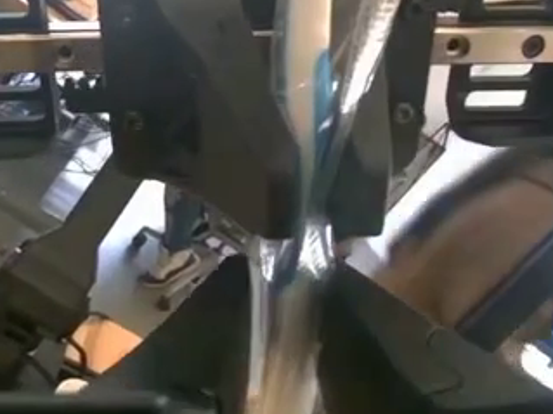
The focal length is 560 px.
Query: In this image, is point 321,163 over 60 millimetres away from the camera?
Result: yes
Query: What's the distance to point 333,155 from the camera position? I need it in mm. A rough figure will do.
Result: 93
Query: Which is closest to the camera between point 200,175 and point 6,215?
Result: point 200,175
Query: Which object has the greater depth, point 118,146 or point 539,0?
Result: point 539,0
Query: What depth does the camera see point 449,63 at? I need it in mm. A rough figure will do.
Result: 156
